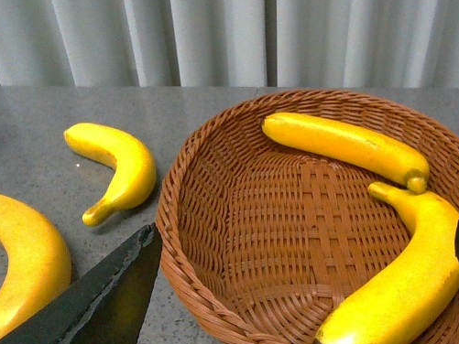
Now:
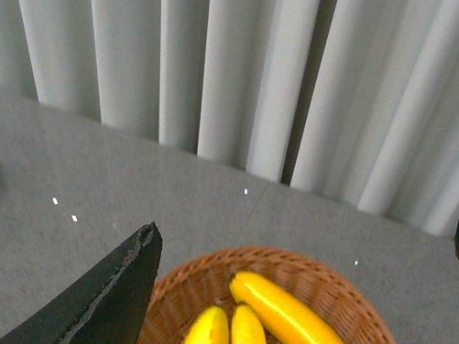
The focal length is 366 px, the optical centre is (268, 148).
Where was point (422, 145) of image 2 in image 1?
[382, 7]
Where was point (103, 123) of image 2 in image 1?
[78, 84]
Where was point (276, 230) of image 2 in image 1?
hidden
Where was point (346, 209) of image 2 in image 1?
[334, 89]
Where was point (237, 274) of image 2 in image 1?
[267, 117]
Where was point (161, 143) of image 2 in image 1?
[142, 85]
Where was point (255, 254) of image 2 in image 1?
[276, 98]
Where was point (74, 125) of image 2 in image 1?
[49, 92]
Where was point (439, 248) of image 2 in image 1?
[423, 93]
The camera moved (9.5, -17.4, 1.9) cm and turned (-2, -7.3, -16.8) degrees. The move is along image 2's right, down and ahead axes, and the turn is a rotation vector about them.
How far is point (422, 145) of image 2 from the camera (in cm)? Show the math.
Match in image 1: (382, 7)
Lens distortion: small
With the camera's turn undone = (382, 7) rotated by (2, 7.3, 16.8) degrees = (478, 33)
Shift in y = 33 − 145 = -112 px
Pixels from centre = 33 − 148 = -115 px
Depth = (focal length × move down − pixels from centre × move ahead) / shift = (366 × (-17.4) − (-115) × 1.9) / (-112) = (-6368.4 − (-218.5)) / (-112) = -6149.9 / (-112) = 54.9 cm
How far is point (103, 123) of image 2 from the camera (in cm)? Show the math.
Match in image 1: (78, 84)
Lens distortion: small
With the camera's turn undone = (78, 84) rotated by (2, 7.3, 16.8) degrees = (158, 31)
Shift in y = 31 − 123 = -92 px
Pixels from centre = 31 − 148 = -117 px
Depth = (focal length × move down − pixels from centre × move ahead) / shift = (366 × (-17.4) − (-117) × 1.9) / (-92) = (-6368.4 − (-222.3)) / (-92) = -6146.1 / (-92) = 66.8 cm
